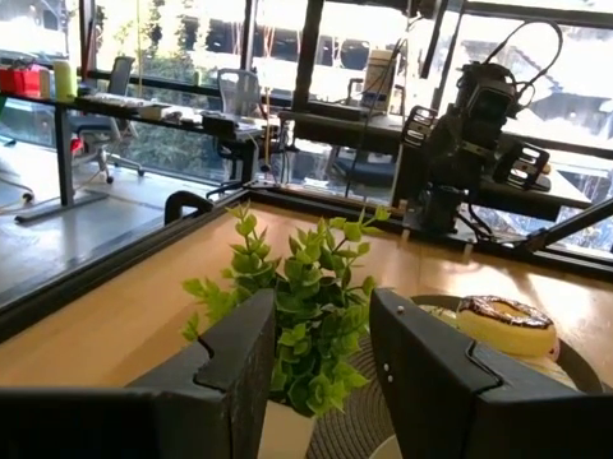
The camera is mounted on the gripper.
> How far is point 120,60 from where the picture was taken? (in m) Tell me briefly.
Its depth is about 3.4 metres.
> I need the actual distance from point 90,128 to the plant at pixel 303,300, not the on-screen one. (in m) Tell me briefly.
That's roughly 3.8 metres.
> is point 90,128 nearer to camera compared to the plant at pixel 303,300
Yes or no?
no
> If you measured straight from point 120,60 to point 37,86 with a ruler, what would you get? (in m) Tell me briefly.
approx 1.3 metres
> I need to know which of point 92,124 and point 333,342 is farther from the camera. Tell me briefly.
Point 92,124 lies farther out.
